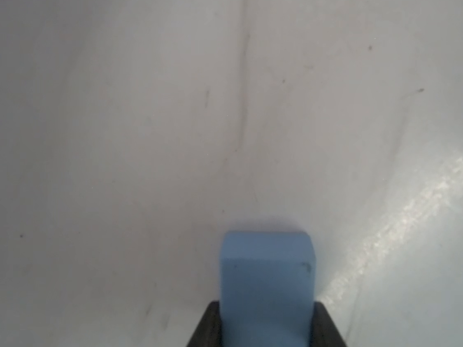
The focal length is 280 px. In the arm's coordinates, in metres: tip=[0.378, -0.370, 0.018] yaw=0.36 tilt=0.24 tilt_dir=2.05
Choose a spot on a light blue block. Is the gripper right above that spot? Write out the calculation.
Light blue block: pixel (265, 263)
Going straight down, the gripper lands at: (266, 319)
Offset right in the picture ≈ 0.000 m
Offset up in the picture ≈ 0.026 m
Picture right, in the arm's axes = (cos(yaw), sin(yaw)) = (cos(0.36), sin(0.36)) = (0.936, 0.352)
Picture up, in the arm's axes = (-sin(yaw), cos(yaw)) = (-0.352, 0.936)
Move = offset right * picture right + offset up * picture up = 0.000 * (0.936, 0.352) + 0.026 * (-0.352, 0.936) = (-0.009, 0.024) m
Goal = tip + move = (0.378, -0.370) + (-0.009, 0.024) = (0.369, -0.346) m
Distance to move = sqrt((-0.009)^2 + 0.024^2) = 0.026 m
Lined up (within 0.02 m)? 0.026 >= 0.02, so no
